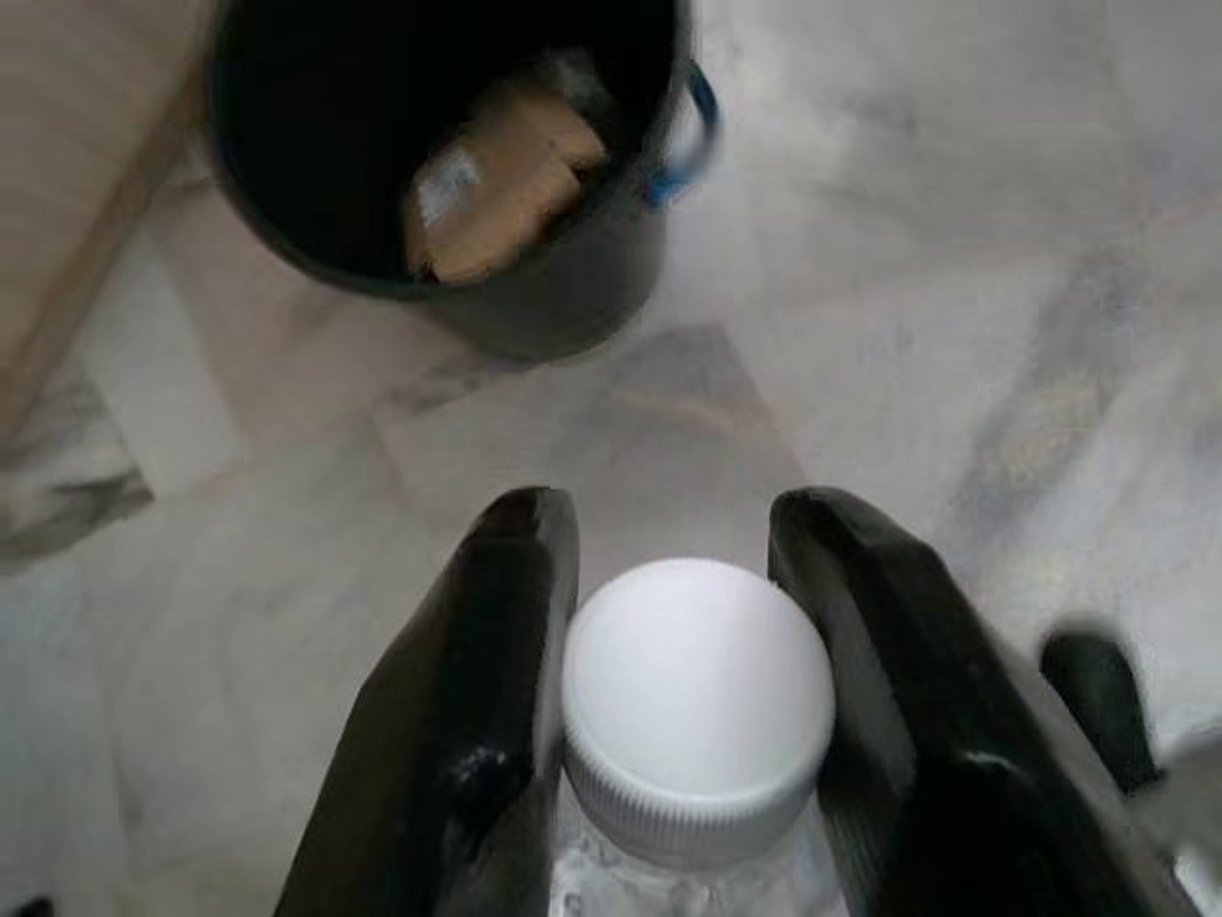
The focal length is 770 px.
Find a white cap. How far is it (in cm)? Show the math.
Position in the image: (699, 698)
Edges: (698, 558), (698, 874)
Size in pixels = 874 - 558 = 316 px
Physical size ~ 3.1 cm
Distance = focal length * physical size / size in pixels = 770 * 3.1 / 316 = 7.6 cm
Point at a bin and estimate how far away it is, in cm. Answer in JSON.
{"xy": [438, 174], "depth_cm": 62.3}
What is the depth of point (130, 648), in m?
0.778
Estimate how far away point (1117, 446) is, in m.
0.634
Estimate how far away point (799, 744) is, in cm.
7.0
